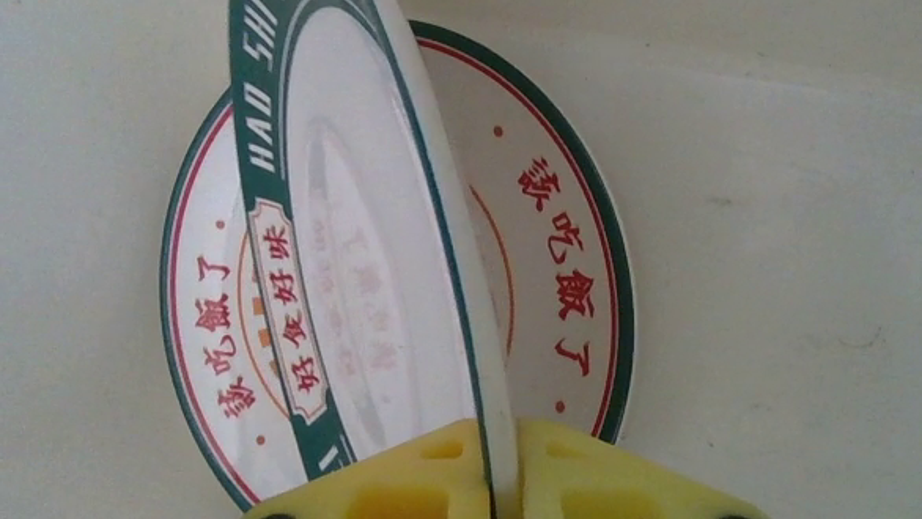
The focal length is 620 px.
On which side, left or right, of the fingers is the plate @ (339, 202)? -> Left, I think.
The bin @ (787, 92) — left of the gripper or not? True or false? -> false
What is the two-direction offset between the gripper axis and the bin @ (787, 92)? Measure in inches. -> Move 2.9 in to the right and 1.3 in up.
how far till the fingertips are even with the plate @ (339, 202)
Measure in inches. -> Looks like 3.5 in.
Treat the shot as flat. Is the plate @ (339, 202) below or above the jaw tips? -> The plate @ (339, 202) appears above the jaw tips in the shot.
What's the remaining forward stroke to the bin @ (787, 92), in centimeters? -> Looks like 9.3 cm.
